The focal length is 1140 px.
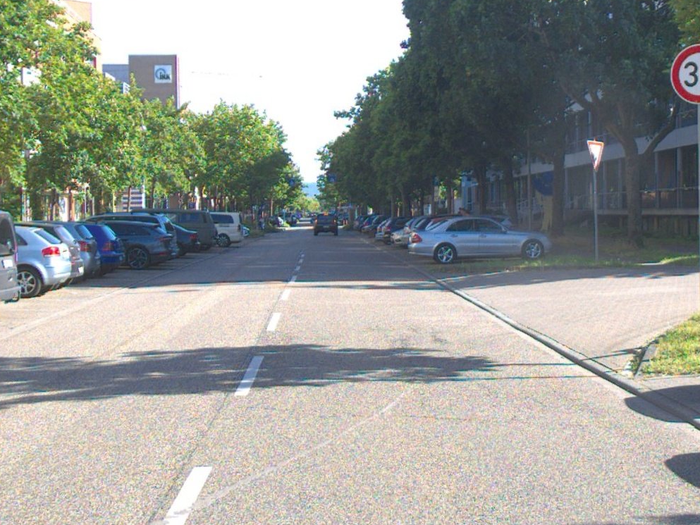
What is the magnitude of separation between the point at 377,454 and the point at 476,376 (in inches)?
160

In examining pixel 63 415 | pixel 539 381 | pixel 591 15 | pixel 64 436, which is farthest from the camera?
pixel 591 15

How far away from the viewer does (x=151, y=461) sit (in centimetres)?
755

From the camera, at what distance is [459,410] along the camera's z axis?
9394 mm

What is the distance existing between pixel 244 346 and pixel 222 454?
675cm

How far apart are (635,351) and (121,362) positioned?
583 centimetres

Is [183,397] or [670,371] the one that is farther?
[670,371]

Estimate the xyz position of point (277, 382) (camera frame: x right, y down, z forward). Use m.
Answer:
(-0.70, 1.11, 11.17)

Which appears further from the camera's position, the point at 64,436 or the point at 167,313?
the point at 167,313

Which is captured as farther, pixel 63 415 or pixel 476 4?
pixel 476 4

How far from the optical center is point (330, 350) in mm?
13831

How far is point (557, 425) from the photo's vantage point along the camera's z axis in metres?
8.68

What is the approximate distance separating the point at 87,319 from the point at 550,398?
1101 cm

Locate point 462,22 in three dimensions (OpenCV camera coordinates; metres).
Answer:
(3.07, -6.27, 30.94)

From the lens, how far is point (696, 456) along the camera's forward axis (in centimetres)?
745

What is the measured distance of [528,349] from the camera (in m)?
13.8

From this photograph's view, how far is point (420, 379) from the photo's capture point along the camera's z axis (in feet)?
37.2

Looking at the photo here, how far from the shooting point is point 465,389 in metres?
10.6

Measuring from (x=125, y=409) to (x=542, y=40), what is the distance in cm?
2795

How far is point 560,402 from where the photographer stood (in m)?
9.86

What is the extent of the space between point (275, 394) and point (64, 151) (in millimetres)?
44293

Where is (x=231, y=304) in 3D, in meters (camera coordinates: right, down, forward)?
(-2.19, 0.74, 21.25)

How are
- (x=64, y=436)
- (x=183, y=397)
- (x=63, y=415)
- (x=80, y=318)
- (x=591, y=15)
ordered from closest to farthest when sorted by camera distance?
(x=64, y=436) < (x=63, y=415) < (x=183, y=397) < (x=80, y=318) < (x=591, y=15)
